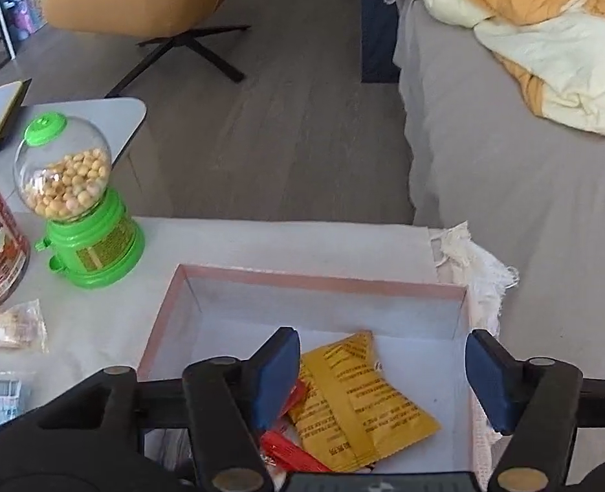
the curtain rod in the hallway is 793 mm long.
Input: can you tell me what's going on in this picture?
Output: a black two-fingered gripper is over an open box holding a yellow packet and some red ones, with a green candy dispenser on the table to the left and a bed on the right.
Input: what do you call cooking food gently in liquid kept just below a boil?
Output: simmering
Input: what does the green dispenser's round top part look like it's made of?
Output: clear plastic
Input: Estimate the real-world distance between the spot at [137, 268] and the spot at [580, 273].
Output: In the real scene, the spot at [137, 268] and the spot at [580, 273] are separated by 44.4 cm, point to point.
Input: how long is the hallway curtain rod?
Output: the hallway curtain rod is 793 mm long.
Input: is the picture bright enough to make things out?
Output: yes, it's evenly lit and most things are easy to see, though it's a little soft.
